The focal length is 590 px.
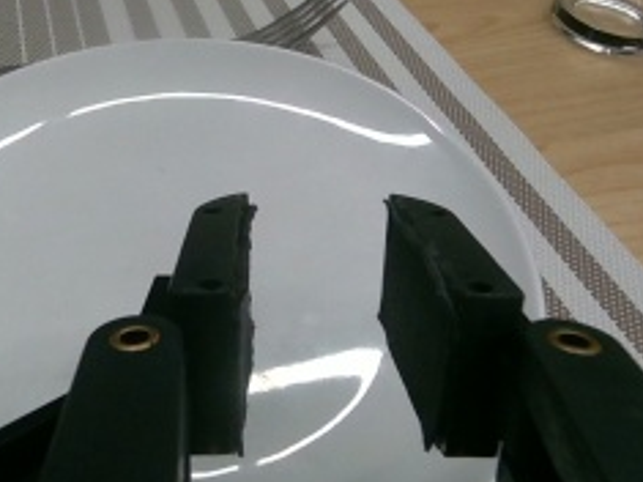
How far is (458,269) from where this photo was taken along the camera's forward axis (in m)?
0.083

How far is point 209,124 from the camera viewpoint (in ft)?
0.713

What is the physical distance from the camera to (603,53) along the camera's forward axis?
1.000 feet

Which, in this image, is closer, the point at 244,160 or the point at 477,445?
the point at 477,445

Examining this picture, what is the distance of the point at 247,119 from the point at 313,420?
11.7 centimetres

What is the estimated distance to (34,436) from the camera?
0.206ft

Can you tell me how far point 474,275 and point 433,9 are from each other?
26.6cm

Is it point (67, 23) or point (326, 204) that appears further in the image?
point (67, 23)

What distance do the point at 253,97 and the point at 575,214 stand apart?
0.127 m

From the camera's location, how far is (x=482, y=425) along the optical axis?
0.081m

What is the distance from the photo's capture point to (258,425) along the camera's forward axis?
0.151m

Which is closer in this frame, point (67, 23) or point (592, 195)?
point (592, 195)

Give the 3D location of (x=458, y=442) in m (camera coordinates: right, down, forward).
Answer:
(0.018, 0.027, 0.082)

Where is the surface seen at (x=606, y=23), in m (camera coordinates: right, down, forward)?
(0.136, -0.105, 0.296)

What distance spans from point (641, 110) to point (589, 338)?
0.241 m

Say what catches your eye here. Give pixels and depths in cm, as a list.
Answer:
- small white plate [91, 239]: 17.8 cm
- fork [302, 20]: 27.6 cm

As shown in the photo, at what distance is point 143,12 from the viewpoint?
0.897ft

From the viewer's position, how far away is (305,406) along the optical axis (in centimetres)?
15.6
